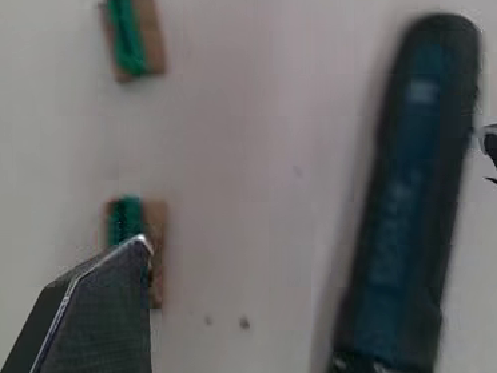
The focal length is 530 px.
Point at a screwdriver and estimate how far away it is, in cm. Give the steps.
Pixel: (408, 210)
Opposite edges: (363, 210), (454, 225)
Apparent size = sqrt((454 - 363)^2 + (225 - 210)^2) = 92 px
Actual size: about 3.4 cm
Distance = focal length * actual size / apparent size = 530 * 3.4 / 92 = 19.6 cm
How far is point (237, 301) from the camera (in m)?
0.20
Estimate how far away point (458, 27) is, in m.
0.21
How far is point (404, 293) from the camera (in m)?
0.18
